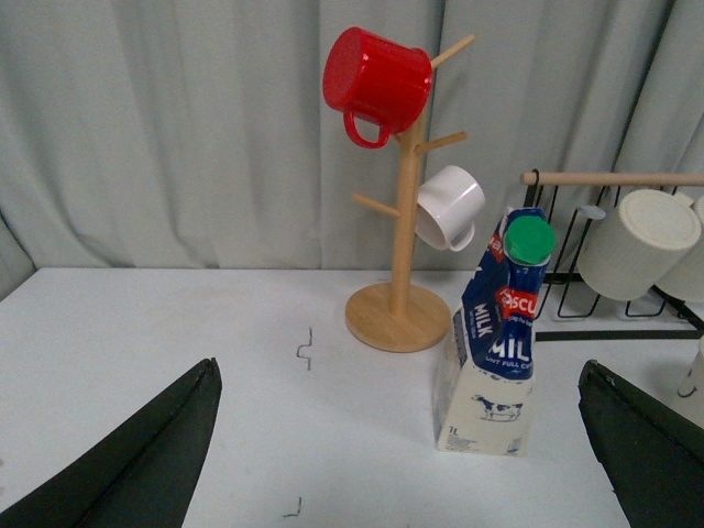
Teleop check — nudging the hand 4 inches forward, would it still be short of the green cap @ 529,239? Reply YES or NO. YES
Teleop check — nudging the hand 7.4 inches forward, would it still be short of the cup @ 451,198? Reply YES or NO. YES
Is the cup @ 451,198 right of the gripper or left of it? right
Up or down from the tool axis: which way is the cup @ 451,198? down
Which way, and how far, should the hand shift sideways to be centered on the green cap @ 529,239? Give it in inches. right 4.1 inches
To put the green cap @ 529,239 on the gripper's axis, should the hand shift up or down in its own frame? down
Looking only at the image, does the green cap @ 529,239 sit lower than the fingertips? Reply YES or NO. NO
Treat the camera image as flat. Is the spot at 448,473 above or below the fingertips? below
